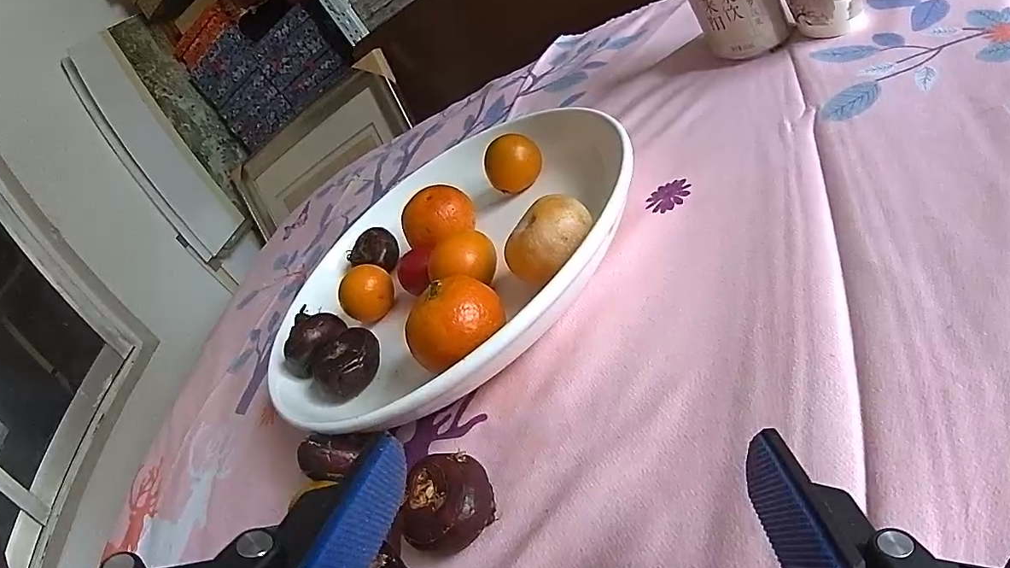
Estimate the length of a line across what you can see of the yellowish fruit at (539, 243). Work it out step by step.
Real span ≈ 4.3 cm
Edge pixels: (515, 275), (575, 199)
Apparent span = √((575 − 515)² + (275 − 199)²) = 97 px
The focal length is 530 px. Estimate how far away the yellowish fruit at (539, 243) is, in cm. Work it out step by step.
Depth = focal length × real span / apparent span = 530 × 4.3 / 97 = 23.5 cm
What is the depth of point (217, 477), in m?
0.308
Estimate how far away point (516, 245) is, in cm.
23.1
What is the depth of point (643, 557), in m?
0.146
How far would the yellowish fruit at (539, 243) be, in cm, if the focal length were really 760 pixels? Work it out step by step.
Depth = focal length × real span / apparent span = 760 × 4.3 / 97 = 33.7 cm
